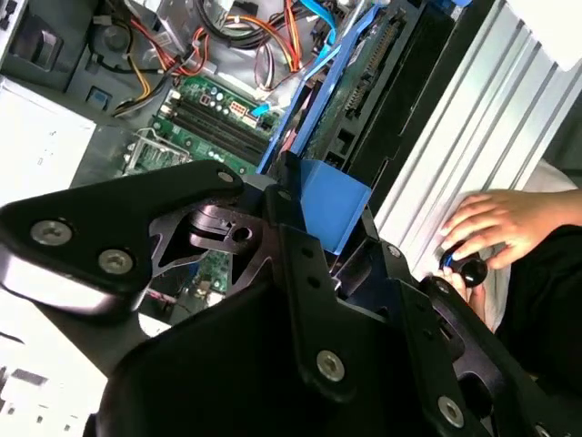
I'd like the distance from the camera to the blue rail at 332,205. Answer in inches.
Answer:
5.1
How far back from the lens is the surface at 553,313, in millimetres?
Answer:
730
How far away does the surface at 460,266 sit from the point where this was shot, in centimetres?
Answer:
50.7
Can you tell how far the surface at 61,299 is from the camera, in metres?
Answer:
0.063
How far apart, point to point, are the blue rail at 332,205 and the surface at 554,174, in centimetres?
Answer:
92.2
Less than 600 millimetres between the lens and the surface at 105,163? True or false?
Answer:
True.
